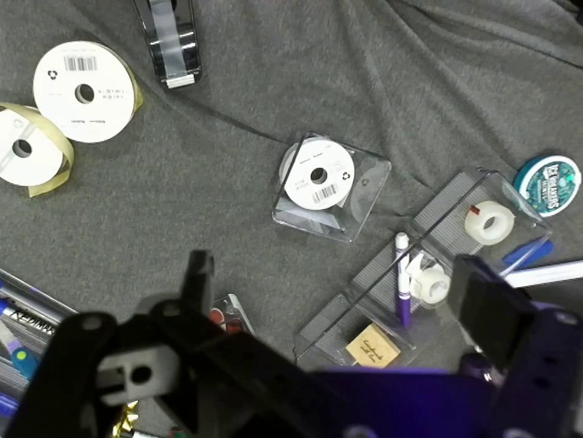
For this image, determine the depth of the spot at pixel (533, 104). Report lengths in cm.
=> 55.4 cm
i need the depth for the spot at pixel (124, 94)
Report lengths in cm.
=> 45.3 cm
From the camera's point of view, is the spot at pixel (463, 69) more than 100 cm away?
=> no
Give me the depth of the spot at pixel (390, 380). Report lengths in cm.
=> 9.6 cm
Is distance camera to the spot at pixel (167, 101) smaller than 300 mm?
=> no
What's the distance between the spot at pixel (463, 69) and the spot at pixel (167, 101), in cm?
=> 33.1 cm
